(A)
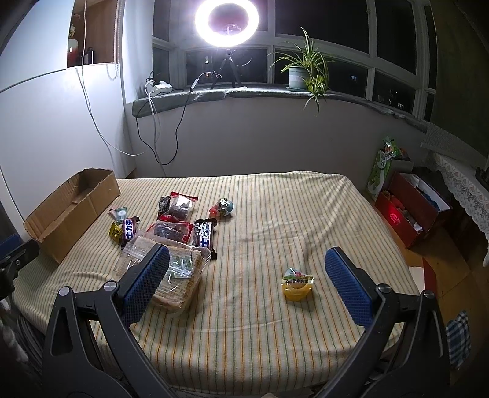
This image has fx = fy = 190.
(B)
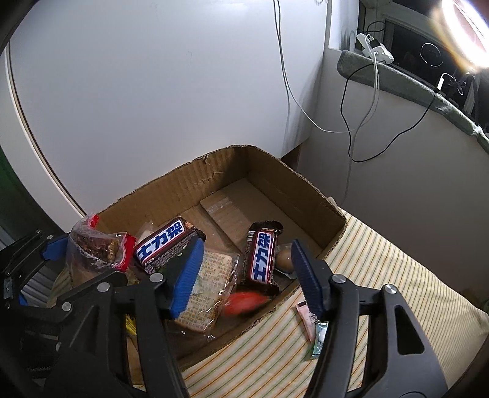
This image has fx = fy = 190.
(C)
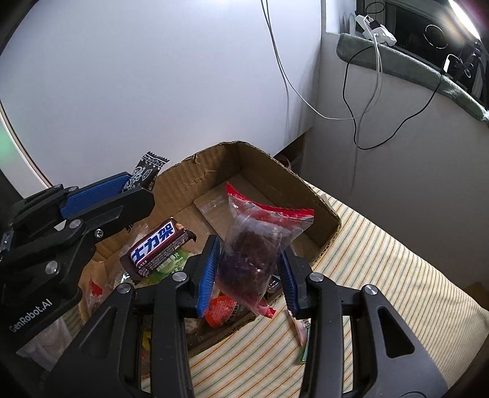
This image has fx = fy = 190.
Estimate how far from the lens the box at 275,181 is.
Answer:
About 8.3in.
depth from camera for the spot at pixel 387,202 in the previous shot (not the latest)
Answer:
About 18.6in.
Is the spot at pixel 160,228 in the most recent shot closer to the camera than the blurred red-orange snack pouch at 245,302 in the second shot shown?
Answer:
No.
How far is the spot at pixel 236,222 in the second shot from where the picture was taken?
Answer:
About 8.9in.
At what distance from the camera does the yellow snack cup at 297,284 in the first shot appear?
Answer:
About 8.1in.
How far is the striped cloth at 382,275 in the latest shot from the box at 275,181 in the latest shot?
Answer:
About 6.8in.
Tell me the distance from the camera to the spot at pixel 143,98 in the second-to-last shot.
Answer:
About 7.0in.
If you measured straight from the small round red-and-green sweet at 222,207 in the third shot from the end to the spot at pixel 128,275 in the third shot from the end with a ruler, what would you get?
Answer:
About 10.5in.
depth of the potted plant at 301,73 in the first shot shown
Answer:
About 24.2in.
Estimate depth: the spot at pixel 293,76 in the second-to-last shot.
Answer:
About 14.1in.
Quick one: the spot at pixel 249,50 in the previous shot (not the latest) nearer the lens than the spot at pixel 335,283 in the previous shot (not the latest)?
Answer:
No.
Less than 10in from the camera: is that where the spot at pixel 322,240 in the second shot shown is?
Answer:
Yes.
